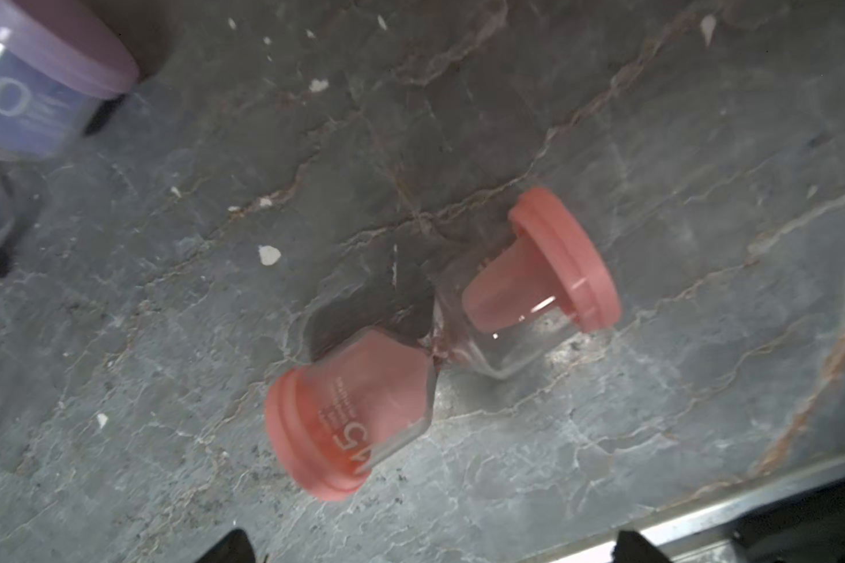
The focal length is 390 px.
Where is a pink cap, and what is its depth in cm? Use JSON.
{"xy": [542, 216], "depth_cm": 10.1}
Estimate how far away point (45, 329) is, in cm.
15.0
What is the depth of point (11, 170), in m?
0.14
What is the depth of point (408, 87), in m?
0.13
